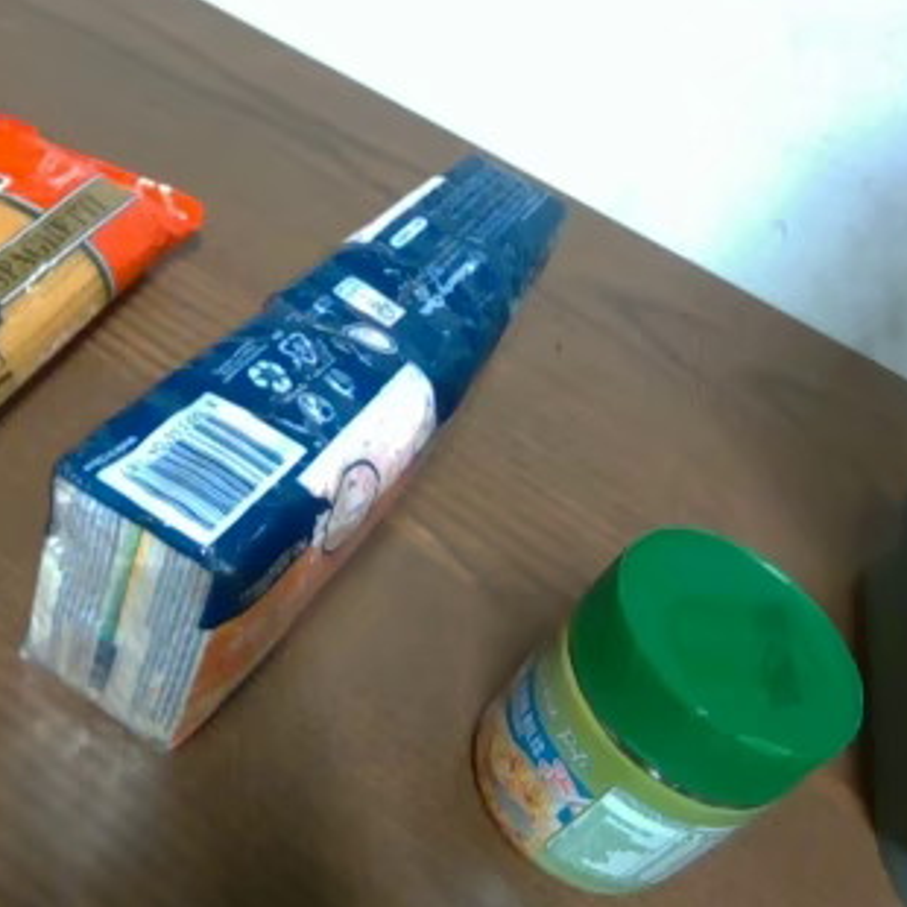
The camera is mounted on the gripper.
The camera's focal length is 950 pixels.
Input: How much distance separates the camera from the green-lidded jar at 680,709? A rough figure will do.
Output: Roughly 21 centimetres.
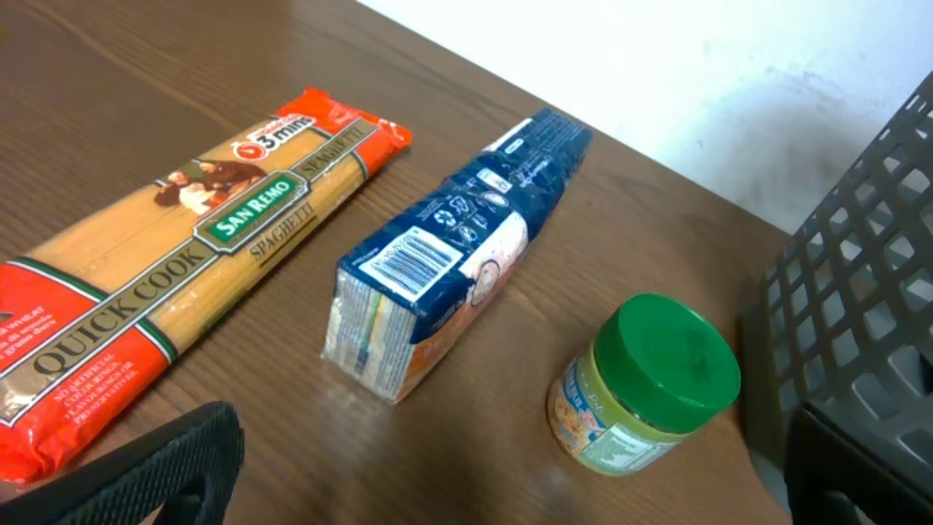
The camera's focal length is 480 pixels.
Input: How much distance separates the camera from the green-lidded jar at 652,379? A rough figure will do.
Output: Roughly 21 centimetres.
